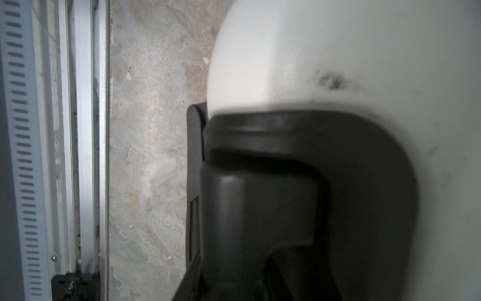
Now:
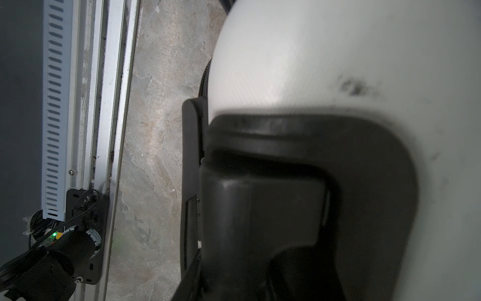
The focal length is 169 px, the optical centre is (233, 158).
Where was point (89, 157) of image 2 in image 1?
[73, 238]
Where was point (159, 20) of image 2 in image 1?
[132, 87]
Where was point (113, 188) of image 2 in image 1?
[103, 265]
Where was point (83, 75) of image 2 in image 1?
[55, 156]
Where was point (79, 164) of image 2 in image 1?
[61, 247]
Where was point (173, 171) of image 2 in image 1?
[167, 237]
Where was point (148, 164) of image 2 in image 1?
[138, 235]
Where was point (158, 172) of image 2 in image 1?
[150, 242]
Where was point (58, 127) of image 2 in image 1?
[35, 213]
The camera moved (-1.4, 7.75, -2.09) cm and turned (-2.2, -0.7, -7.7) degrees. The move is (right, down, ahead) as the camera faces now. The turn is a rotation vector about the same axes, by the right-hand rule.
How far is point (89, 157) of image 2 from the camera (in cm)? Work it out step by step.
In image 1: (73, 238)
Lens distortion: small, but non-square pixels can throw off triangulation
Depth by eye ≈ 30.7 cm
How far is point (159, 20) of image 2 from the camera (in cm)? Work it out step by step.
In image 1: (132, 87)
Lens distortion: small, but non-square pixels can throw off triangulation
Depth by eye ≈ 26.8 cm
